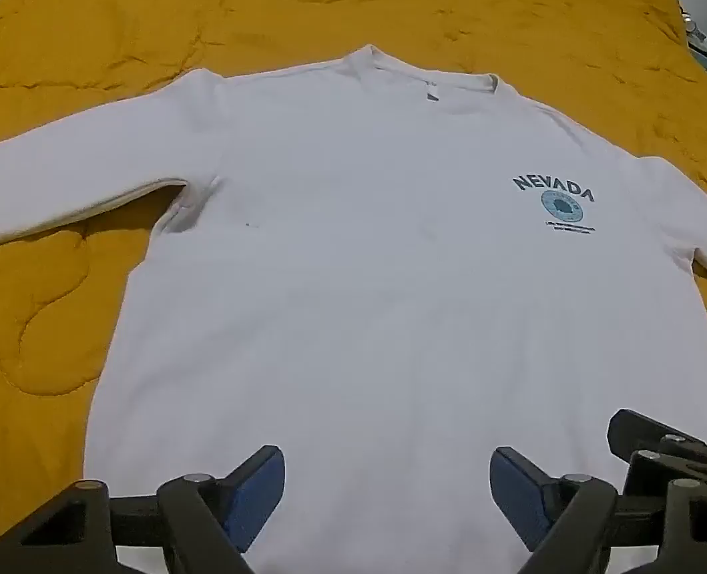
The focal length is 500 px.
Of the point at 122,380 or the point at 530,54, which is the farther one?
the point at 530,54

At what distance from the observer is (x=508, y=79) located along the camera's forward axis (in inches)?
26.81

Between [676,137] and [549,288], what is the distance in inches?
21.19

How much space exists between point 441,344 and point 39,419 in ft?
0.940

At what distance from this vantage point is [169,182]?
40.6cm

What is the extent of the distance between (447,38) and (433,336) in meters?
0.574

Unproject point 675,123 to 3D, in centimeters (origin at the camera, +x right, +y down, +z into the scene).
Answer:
(57.3, -31.7, 74.8)

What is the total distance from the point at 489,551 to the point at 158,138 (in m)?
0.465

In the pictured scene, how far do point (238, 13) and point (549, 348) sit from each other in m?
0.644

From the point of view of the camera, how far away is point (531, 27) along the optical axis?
0.851 metres

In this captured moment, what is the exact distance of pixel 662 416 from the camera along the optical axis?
359mm

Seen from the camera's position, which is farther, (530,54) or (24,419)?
(530,54)

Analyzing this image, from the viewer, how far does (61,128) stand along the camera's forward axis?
45.4cm

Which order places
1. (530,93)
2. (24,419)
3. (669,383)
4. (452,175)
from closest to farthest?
(24,419)
(669,383)
(452,175)
(530,93)

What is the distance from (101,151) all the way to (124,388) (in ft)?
0.870

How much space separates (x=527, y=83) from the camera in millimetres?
685

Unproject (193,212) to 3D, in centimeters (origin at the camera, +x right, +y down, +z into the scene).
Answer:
(-14.0, -6.7, 42.5)

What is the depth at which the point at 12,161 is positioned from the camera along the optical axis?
404mm

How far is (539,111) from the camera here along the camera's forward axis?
64.2 centimetres

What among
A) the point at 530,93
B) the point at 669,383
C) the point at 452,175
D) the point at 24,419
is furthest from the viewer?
the point at 530,93

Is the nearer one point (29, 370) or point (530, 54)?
point (29, 370)

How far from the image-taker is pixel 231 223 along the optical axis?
0.426 meters

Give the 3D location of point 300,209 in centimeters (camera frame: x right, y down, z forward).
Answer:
(-4.7, -6.9, 44.6)
